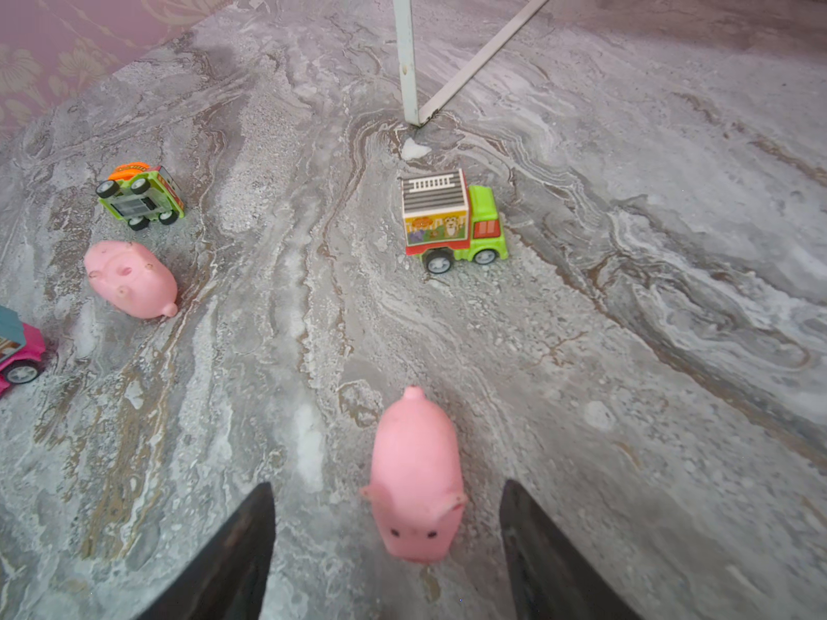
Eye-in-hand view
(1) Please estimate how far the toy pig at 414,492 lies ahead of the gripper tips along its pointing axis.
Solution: 0.3 in
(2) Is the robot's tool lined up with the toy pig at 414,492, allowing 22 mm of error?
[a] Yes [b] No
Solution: a
